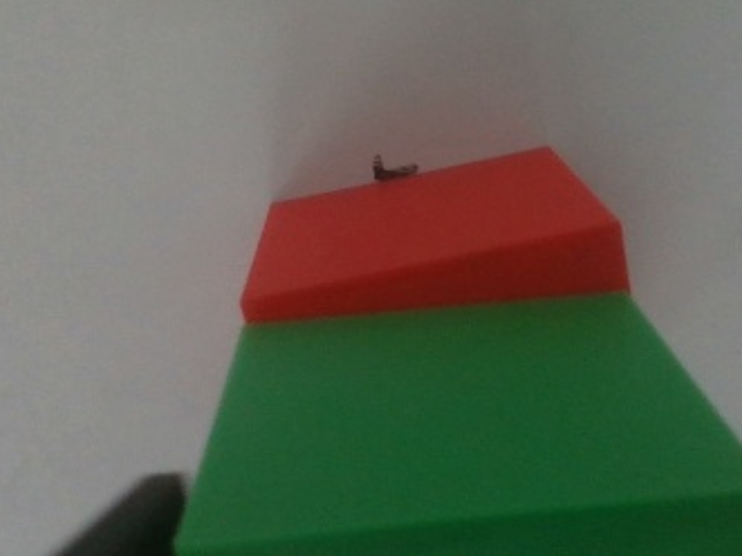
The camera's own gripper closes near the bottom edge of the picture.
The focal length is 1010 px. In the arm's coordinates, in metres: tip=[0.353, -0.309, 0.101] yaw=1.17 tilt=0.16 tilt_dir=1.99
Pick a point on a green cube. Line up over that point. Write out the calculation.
Green cube: pixel (476, 485)
Going straight down, the gripper lands at: (484, 531)
Offset right in the picture ≈ -0.003 m
Offset up in the picture ≈ 0.017 m
Picture right, in the arm's axes = (cos(yaw), sin(yaw)) = (cos(1.17), sin(1.17)) = (0.390, 0.921)
Picture up, in the arm's axes = (-sin(yaw), cos(yaw)) = (-0.921, 0.390)
Move = offset right * picture right + offset up * picture up = -0.003 * (0.390, 0.921) + 0.017 * (-0.921, 0.390) = (-0.017, 0.004) m
Target = tip + move = (0.353, -0.309) + (-0.017, 0.004) = (0.336, -0.305) m
Distance to move = sqrt((-0.017)^2 + 0.004^2) = 0.017 m
Lined up to begin with (within 0.02 m)? 0.017 < 0.02, so yes
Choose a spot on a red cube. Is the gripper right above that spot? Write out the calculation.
Red cube: pixel (431, 243)
Going straight down, the gripper lands at: (484, 531)
Offset right in the picture ≈ -0.002 m
Offset up in the picture ≈ 0.030 m
Picture right, in the arm's axes = (cos(yaw), sin(yaw)) = (cos(1.17), sin(1.17)) = (0.390, 0.921)
Picture up, in the arm's axes = (-sin(yaw), cos(yaw)) = (-0.921, 0.390)
Move = offset right * picture right + offset up * picture up = -0.002 * (0.390, 0.921) + 0.030 * (-0.921, 0.390) = (-0.028, 0.010) m
Target = tip + move = (0.353, -0.309) + (-0.028, 0.010) = (0.325, -0.299) m
Distance to move = sqrt((-0.028)^2 + 0.010^2) = 0.030 m
Lined up (within 0.02 m)? 0.030 >= 0.02, so no
